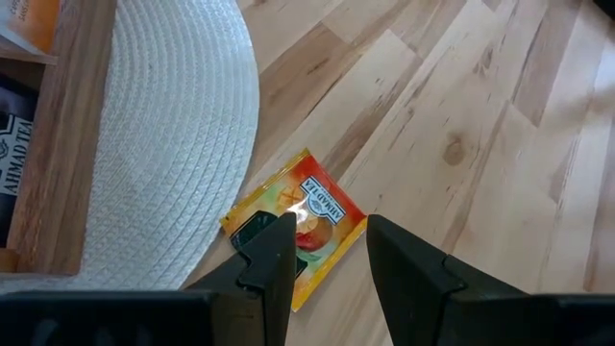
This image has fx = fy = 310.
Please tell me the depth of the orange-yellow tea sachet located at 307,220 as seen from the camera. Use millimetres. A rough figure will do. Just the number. 192
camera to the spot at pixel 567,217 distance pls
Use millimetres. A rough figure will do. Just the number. 280
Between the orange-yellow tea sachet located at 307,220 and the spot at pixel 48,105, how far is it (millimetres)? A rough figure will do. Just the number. 137
